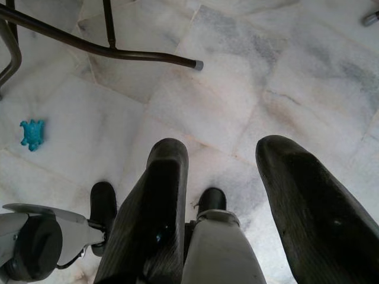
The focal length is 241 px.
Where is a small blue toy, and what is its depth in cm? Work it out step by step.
Position in the image: (31, 134)
Endpoints: (32, 119), (32, 150)
Apparent size = 150 - 119 = 31 px
Actual size ≈ 8.9 cm
Depth = focal length · actual size / apparent size = 241 · 8.9 / 31 = 69.2 cm
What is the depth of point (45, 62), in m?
0.686
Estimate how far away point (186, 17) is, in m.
0.667
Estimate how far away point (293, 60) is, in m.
0.644
